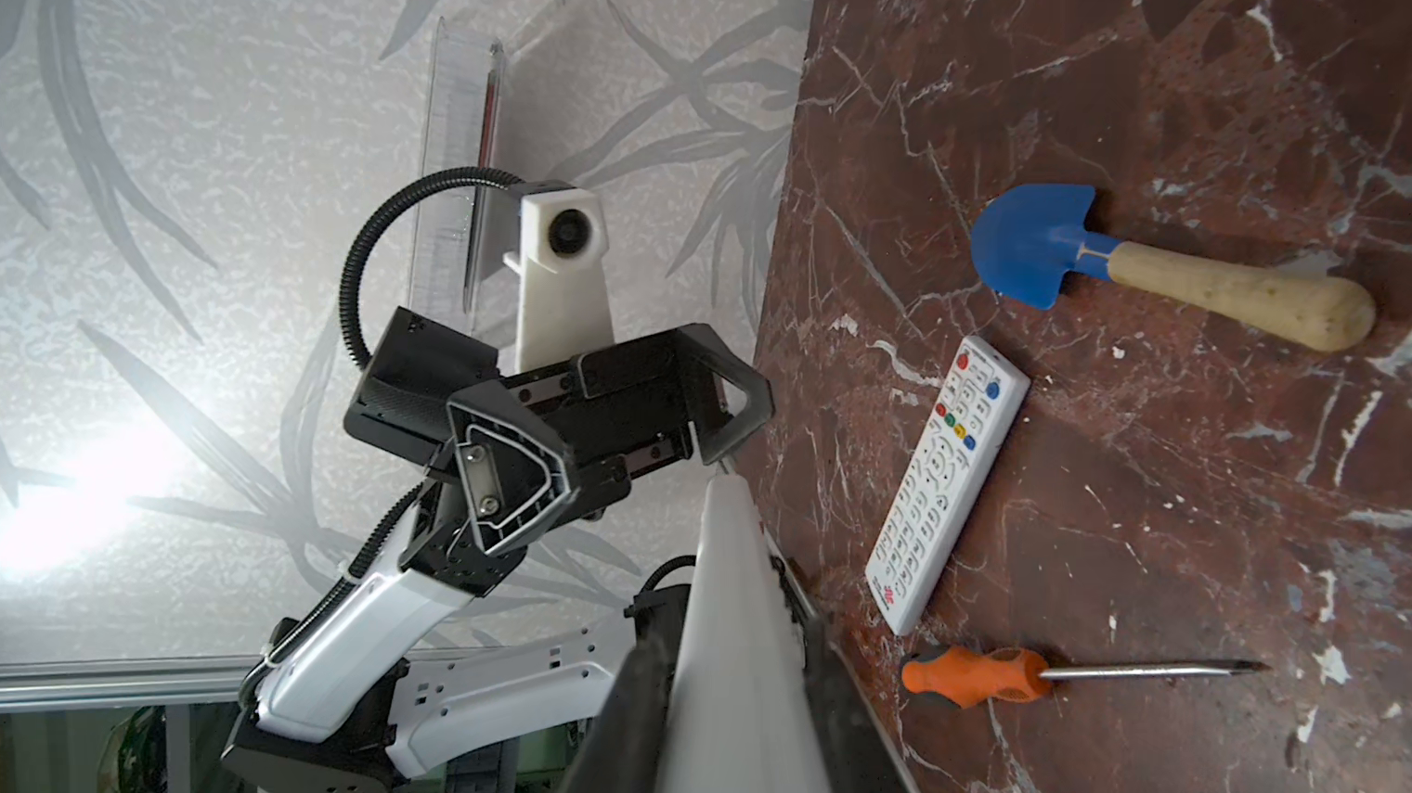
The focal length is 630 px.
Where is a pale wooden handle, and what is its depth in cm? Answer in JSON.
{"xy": [1309, 310], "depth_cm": 20.4}
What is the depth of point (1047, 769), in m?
0.309
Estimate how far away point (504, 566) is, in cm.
37.8
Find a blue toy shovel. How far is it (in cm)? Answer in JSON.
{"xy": [1030, 240], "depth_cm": 34.1}
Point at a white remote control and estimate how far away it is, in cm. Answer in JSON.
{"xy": [981, 388], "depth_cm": 35.5}
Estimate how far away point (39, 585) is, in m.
0.690
